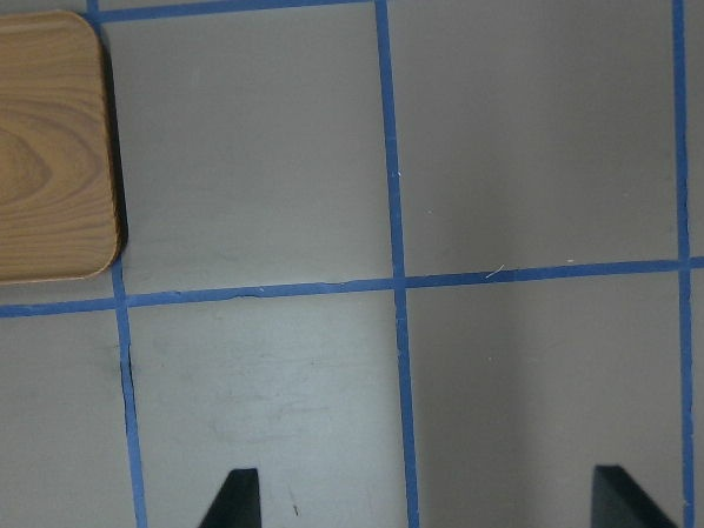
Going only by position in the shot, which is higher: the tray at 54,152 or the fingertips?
The tray at 54,152.
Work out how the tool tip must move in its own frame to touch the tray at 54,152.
28.8 centimetres left, 13.7 centimetres up and 31.6 centimetres forward.
